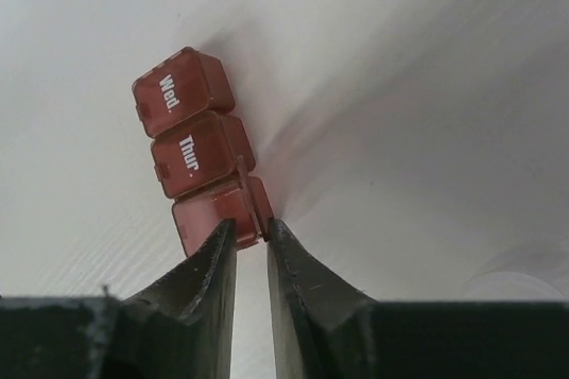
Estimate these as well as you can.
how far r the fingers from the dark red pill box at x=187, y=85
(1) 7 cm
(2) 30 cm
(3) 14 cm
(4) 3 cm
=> (1)
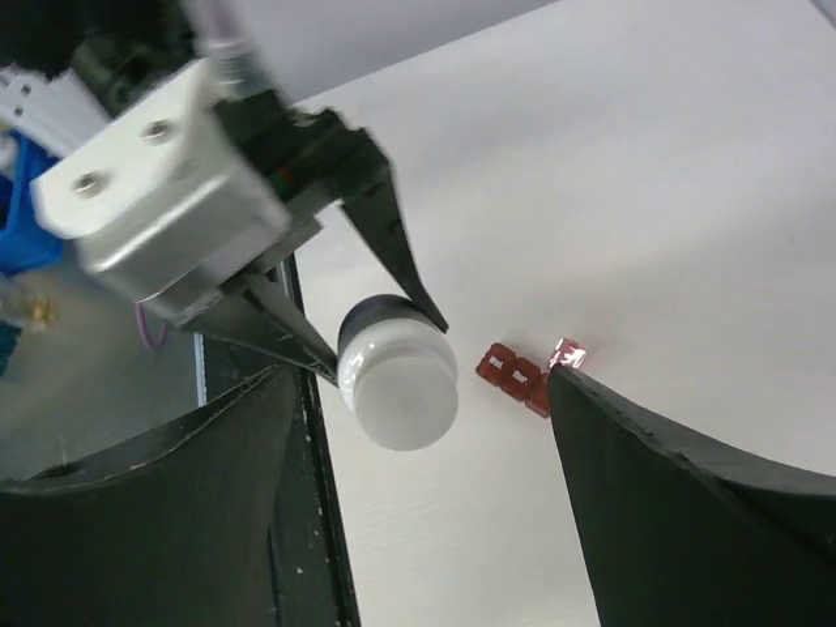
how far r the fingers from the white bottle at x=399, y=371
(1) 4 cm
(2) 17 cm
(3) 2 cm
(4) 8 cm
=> (1)
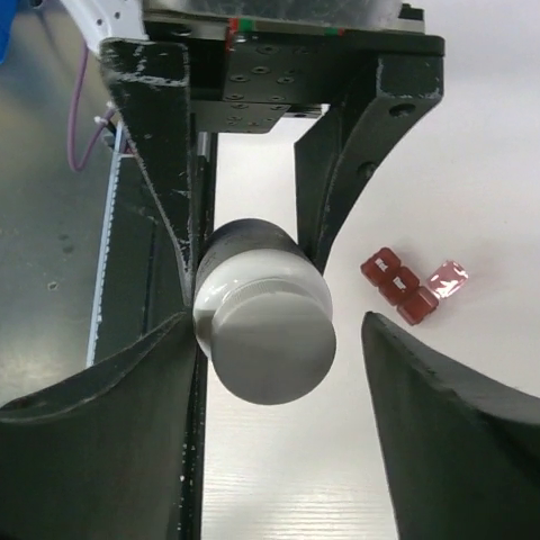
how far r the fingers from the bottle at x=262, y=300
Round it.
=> 2 cm
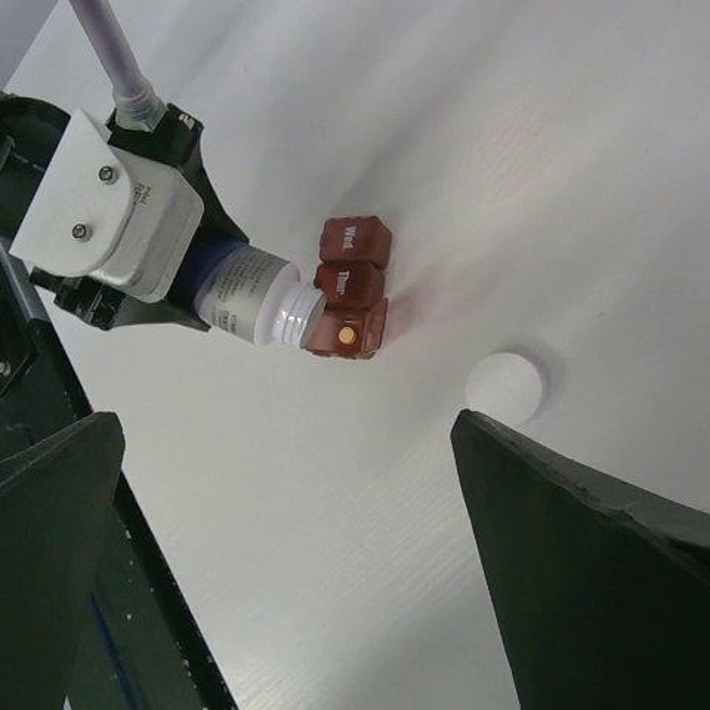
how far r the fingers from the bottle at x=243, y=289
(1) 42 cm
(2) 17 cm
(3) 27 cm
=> (2)
